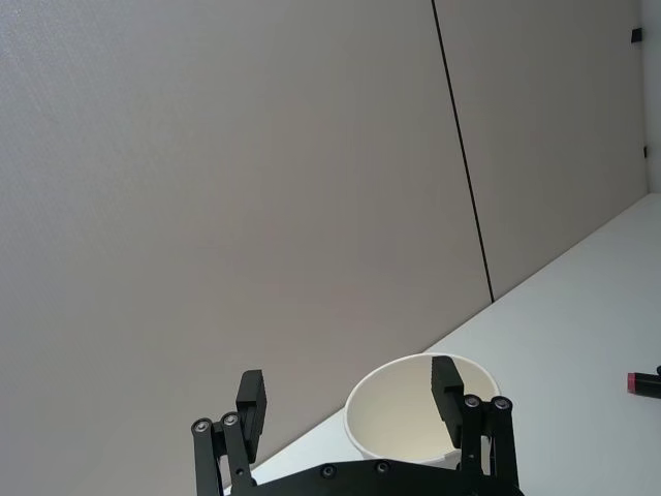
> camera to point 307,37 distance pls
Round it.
Around 35 centimetres
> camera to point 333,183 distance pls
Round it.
Around 38 centimetres
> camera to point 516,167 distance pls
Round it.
Around 51 centimetres
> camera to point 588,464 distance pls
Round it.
Around 29 centimetres
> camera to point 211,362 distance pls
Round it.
Around 34 centimetres
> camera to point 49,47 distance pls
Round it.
Around 26 centimetres
